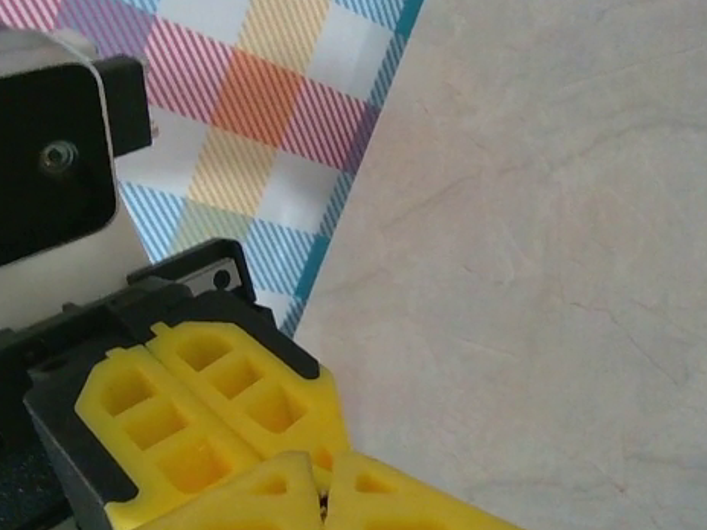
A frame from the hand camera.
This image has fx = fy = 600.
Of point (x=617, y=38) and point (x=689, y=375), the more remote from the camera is point (x=617, y=38).
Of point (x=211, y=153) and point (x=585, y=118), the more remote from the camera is point (x=211, y=153).
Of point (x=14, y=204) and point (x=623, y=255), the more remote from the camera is point (x=623, y=255).
